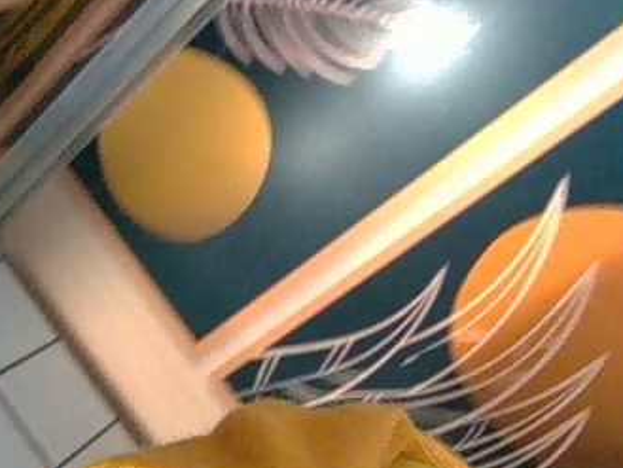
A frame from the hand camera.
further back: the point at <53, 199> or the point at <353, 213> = point at <53, 199>
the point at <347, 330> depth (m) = 0.67
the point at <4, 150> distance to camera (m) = 0.69
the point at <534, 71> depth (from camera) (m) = 0.56
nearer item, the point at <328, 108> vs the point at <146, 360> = point at <328, 108>
